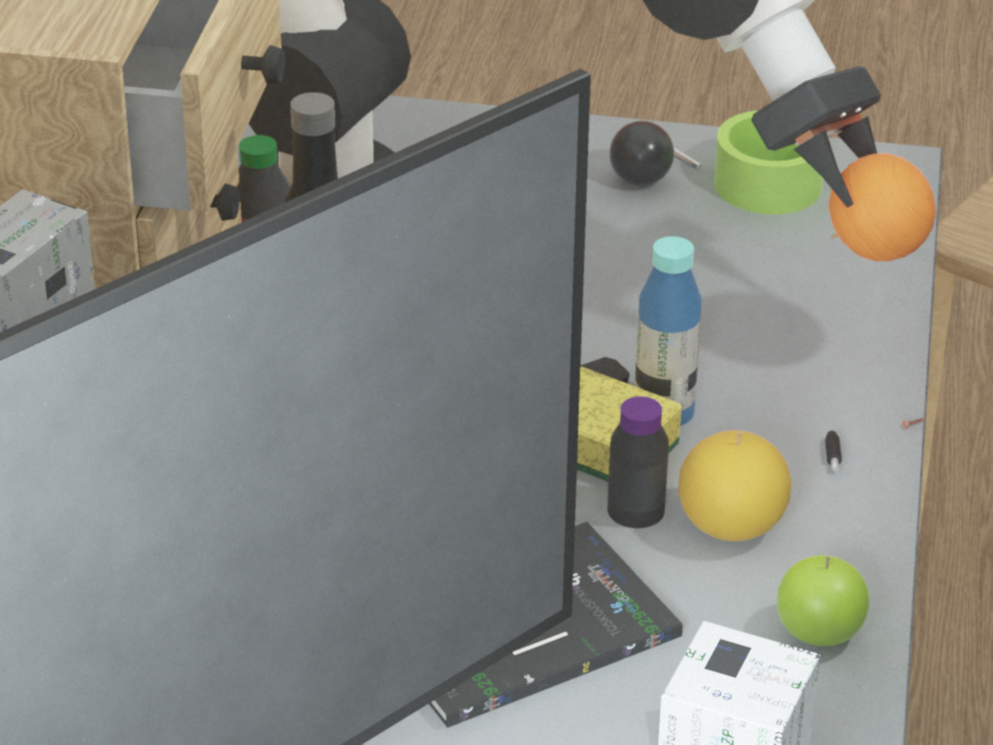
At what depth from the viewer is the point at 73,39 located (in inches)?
67.69

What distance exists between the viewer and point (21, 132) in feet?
5.703

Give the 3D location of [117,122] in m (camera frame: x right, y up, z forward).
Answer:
(-0.252, 0.167, 1.721)

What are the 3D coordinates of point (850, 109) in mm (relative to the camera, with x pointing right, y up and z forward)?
(266, 198, 1942)

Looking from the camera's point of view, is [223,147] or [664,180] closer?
[223,147]

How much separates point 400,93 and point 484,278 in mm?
2783

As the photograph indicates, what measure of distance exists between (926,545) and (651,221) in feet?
3.759

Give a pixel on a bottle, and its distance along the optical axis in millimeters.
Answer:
(669,326), 1924 millimeters

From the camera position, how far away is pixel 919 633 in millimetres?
3098

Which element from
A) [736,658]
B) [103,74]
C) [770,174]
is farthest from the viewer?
[770,174]

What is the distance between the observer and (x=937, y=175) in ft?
7.482

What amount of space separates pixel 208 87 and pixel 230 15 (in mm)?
68

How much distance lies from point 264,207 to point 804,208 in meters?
0.486

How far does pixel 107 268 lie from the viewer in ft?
5.885

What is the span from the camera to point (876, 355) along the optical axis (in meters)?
2.060

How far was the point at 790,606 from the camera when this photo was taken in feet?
5.764

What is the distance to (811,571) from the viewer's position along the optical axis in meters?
1.758
